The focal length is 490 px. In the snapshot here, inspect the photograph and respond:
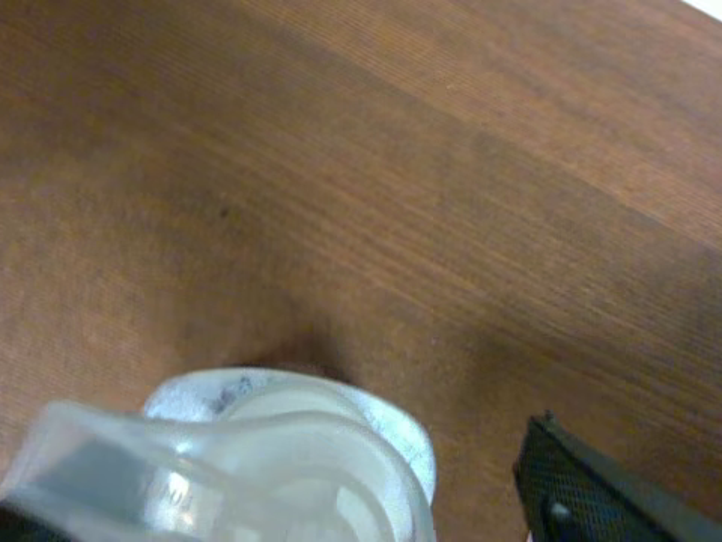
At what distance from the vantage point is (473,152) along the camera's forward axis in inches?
10.66

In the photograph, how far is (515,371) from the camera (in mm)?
249

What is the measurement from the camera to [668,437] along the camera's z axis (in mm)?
256

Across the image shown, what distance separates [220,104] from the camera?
25.1 centimetres

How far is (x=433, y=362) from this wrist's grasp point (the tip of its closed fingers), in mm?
154

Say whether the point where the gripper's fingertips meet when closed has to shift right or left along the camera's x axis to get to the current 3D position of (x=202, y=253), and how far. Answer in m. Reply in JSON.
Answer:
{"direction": "left", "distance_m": 0.072}

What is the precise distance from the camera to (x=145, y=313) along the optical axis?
0.734 ft

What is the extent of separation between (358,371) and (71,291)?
0.459 ft

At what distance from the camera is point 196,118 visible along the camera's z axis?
248mm

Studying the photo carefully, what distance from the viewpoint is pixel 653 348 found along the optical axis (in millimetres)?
265

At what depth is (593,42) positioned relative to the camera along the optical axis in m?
0.300

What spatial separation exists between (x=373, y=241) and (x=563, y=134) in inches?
5.11

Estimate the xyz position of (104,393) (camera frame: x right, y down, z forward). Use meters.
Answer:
(-0.116, 0.055, 0.213)

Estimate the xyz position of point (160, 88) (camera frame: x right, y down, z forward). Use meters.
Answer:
(-0.104, -0.095, 0.248)

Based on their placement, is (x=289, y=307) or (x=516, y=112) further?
(x=516, y=112)

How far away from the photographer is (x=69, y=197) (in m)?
0.228

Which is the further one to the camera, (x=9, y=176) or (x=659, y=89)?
(x=659, y=89)

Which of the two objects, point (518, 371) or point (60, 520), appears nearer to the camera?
point (60, 520)

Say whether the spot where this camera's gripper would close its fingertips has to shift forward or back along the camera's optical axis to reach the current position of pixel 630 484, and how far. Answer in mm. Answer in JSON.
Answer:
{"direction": "back", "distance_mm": 26}

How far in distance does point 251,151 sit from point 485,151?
4.98 inches

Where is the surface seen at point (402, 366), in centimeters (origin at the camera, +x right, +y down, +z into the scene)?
(2.0, 4.7, 24.0)

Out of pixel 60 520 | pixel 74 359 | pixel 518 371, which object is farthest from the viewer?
pixel 518 371

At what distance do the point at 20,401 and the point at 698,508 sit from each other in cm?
32.9

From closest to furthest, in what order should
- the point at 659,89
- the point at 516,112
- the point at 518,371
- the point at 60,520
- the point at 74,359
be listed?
the point at 60,520 < the point at 74,359 < the point at 518,371 < the point at 516,112 < the point at 659,89

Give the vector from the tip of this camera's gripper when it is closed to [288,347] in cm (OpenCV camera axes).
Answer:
(-3.0, 0.2, 13.7)

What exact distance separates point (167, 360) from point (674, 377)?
0.259 meters

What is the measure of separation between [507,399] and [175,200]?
0.192 metres
